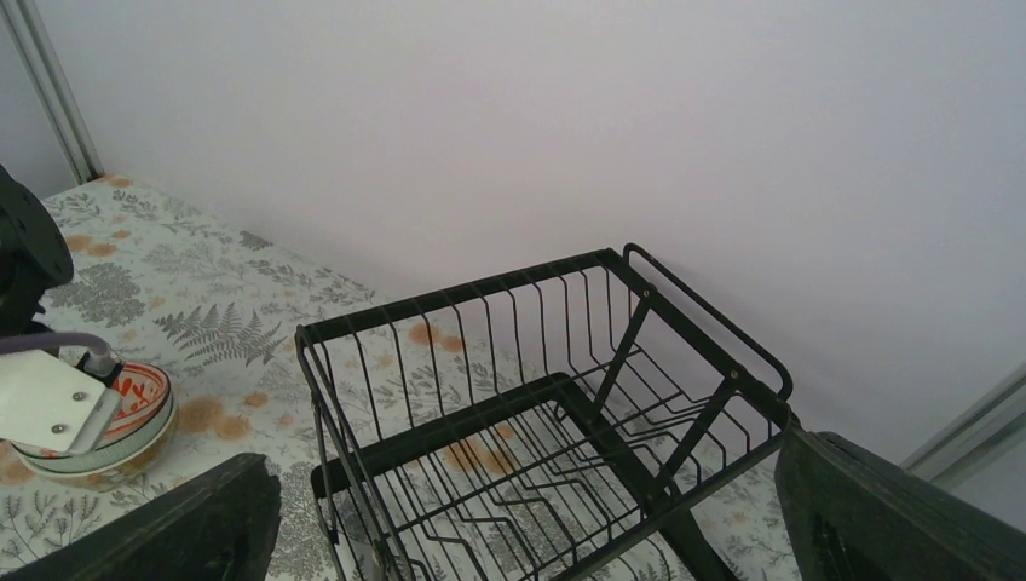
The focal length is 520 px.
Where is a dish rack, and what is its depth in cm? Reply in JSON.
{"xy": [543, 410], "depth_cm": 60.5}
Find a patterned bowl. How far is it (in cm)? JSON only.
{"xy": [108, 477], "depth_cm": 43.2}
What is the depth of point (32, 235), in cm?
25.6
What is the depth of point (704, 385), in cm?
57.4
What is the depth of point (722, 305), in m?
0.51
